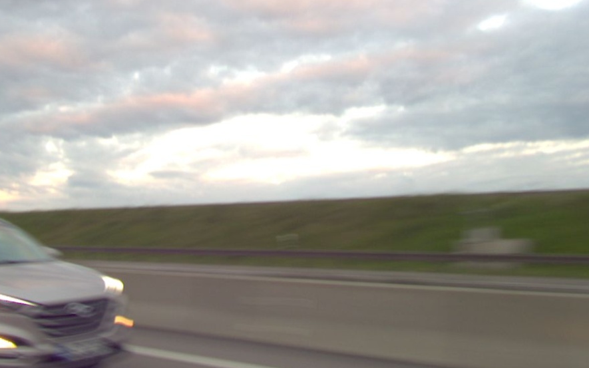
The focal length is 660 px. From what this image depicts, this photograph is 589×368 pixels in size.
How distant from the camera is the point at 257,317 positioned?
836 centimetres

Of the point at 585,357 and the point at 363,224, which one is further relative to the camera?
the point at 363,224

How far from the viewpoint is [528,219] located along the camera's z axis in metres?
30.0

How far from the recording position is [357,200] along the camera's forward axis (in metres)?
37.3

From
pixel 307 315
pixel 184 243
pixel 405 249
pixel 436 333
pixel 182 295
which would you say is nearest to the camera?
pixel 436 333

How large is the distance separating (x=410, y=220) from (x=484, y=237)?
5190 mm

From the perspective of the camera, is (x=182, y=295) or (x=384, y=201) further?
(x=384, y=201)

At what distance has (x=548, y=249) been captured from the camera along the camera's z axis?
27710 mm

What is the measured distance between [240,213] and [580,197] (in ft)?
57.3

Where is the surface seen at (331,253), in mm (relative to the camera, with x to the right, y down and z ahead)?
(1654, 3269, 32721)

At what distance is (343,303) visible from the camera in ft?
25.8

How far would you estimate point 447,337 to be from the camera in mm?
7150

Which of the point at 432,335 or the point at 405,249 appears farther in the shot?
the point at 405,249

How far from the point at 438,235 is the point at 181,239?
15069 millimetres

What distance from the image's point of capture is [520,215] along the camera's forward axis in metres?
30.7

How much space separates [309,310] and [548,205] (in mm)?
25106

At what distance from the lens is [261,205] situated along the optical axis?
1572 inches

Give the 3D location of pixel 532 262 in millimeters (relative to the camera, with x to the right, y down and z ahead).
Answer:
(7850, 2623, 24175)

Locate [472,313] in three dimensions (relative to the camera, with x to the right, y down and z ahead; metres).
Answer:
(1.75, 1.27, 7.04)

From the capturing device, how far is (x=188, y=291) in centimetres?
902

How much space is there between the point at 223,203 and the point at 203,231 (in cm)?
338

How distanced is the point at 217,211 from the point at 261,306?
32.5m

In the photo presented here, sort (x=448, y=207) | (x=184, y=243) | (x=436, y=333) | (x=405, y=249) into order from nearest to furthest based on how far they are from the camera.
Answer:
1. (x=436, y=333)
2. (x=405, y=249)
3. (x=448, y=207)
4. (x=184, y=243)
